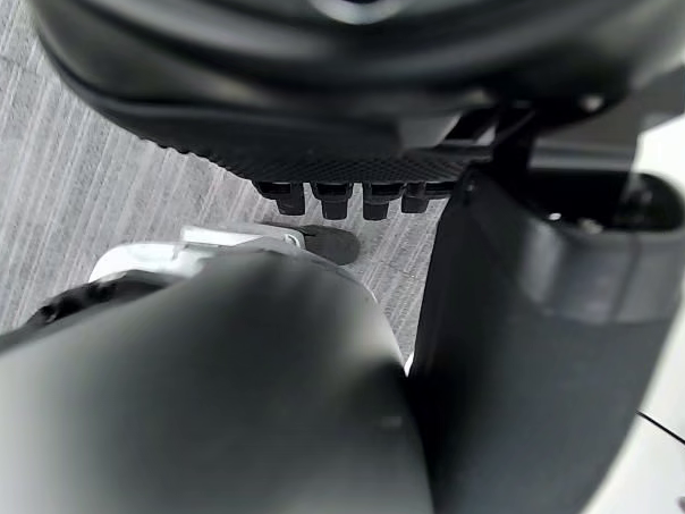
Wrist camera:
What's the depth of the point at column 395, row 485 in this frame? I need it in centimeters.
6.1 centimeters.

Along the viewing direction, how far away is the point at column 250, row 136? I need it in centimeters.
5.7 centimeters.

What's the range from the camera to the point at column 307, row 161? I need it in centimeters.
7.0 centimeters.

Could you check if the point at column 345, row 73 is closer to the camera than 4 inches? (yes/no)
Yes.

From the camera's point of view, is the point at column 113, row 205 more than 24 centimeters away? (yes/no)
Yes.

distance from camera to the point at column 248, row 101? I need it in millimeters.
48 millimeters.

